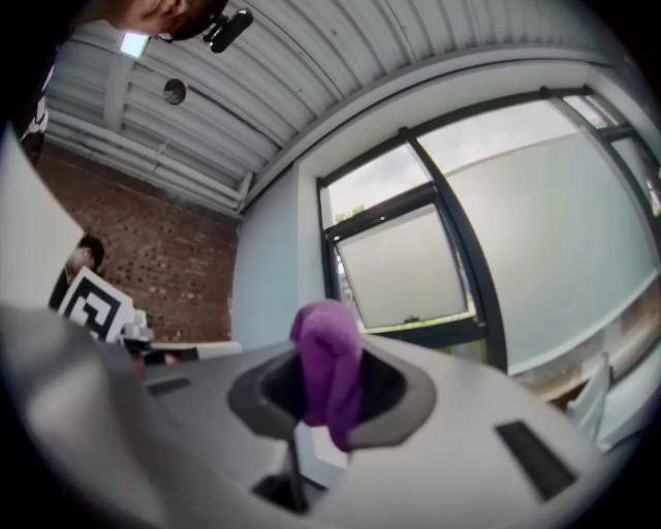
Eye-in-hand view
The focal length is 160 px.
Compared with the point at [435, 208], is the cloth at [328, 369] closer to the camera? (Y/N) Y.
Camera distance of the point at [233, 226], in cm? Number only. 169.4
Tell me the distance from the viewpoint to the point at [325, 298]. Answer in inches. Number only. 40.9
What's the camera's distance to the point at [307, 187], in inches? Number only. 49.9
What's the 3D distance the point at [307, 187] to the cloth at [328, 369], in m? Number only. 1.394
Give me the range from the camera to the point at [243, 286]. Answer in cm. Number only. 132.6
